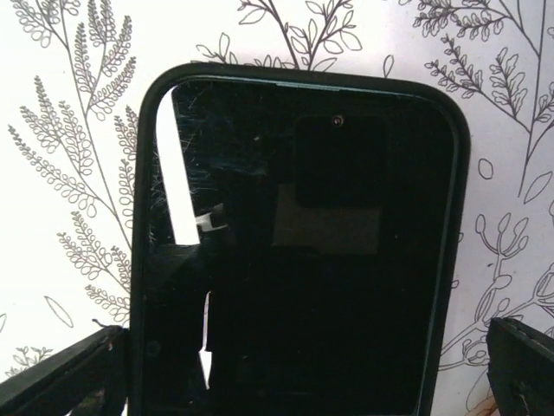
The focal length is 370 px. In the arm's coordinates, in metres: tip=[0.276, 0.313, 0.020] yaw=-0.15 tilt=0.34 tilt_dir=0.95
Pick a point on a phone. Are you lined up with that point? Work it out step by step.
Phone: pixel (303, 165)
Where the gripper would land: (310, 332)
Offset right in the picture ~ -0.002 m
Offset up in the picture ~ 0.045 m
Picture right, in the arm's axes = (cos(yaw), sin(yaw)) = (cos(-0.15), sin(-0.15)) = (0.989, -0.149)
Picture up, in the arm's axes = (-sin(yaw), cos(yaw)) = (0.149, 0.989)
Move = offset right * picture right + offset up * picture up = -0.002 * (0.989, -0.149) + 0.045 * (0.149, 0.989) = (0.005, 0.045) m
Goal = tip + move = (0.276, 0.313) + (0.005, 0.045) = (0.281, 0.358) m
Distance to move = sqrt(0.005**2 + 0.045**2) = 0.045 m
Lined up (within 0.02 m)? 0.045 >= 0.02, so no
